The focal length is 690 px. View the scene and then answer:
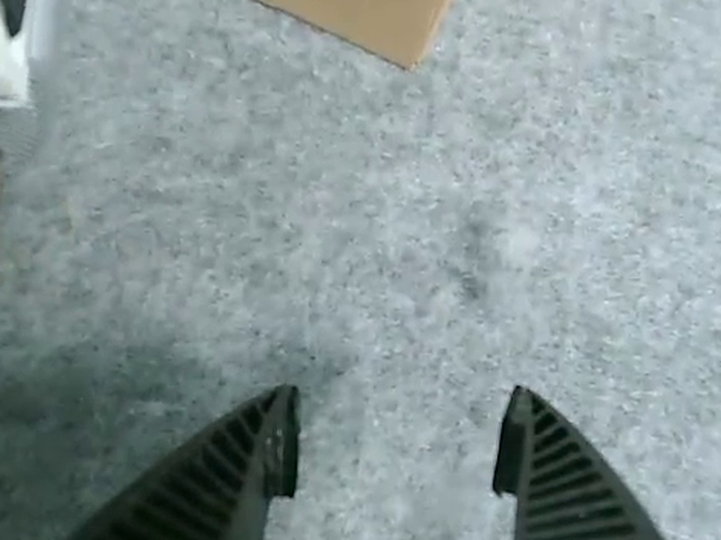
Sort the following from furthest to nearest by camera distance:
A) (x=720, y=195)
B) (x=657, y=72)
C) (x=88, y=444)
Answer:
(x=657, y=72) > (x=720, y=195) > (x=88, y=444)

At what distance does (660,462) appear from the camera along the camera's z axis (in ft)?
0.606

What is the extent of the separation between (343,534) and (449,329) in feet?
0.199

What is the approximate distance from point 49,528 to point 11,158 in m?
0.096

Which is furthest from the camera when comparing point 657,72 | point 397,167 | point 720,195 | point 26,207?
point 657,72

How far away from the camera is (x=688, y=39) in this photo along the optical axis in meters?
0.266

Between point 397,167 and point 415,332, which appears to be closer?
point 415,332

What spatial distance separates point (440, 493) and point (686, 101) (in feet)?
0.562

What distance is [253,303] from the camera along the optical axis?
0.180 meters

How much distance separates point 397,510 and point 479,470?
0.024 m

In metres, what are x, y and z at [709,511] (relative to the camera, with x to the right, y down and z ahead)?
(0.091, 0.063, 0.182)

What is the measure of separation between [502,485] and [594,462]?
0.019 m

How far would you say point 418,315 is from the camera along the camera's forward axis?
0.189 m

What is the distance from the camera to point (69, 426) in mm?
157

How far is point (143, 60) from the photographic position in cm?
20.7

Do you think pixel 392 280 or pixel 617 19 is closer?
pixel 392 280

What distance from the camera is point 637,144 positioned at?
0.236m

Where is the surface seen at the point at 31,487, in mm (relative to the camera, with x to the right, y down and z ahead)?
(-72, 48, 150)

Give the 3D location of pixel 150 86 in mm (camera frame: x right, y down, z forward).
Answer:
(-62, -54, 204)

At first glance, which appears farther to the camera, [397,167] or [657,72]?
[657,72]

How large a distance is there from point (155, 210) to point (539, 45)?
5.85 inches

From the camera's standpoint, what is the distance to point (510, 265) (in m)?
0.202

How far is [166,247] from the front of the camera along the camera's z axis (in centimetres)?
18.1
